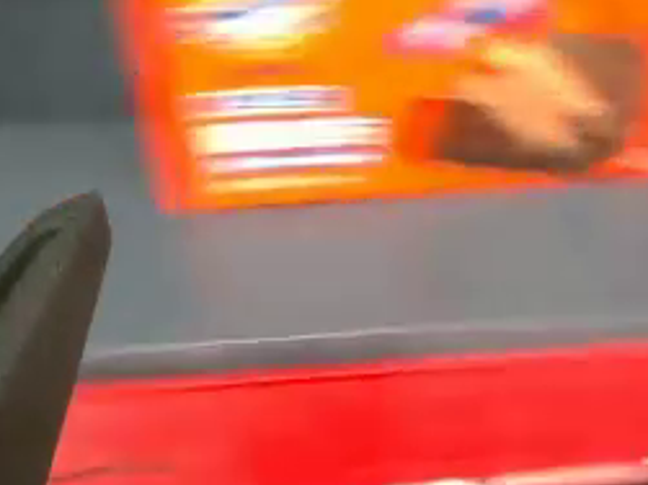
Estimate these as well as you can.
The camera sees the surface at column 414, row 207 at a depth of 29 cm.
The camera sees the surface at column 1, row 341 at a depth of 10 cm.
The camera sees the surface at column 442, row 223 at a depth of 29 cm.
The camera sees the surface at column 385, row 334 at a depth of 25 cm.
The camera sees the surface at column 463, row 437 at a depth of 25 cm.
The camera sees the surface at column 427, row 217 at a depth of 29 cm.
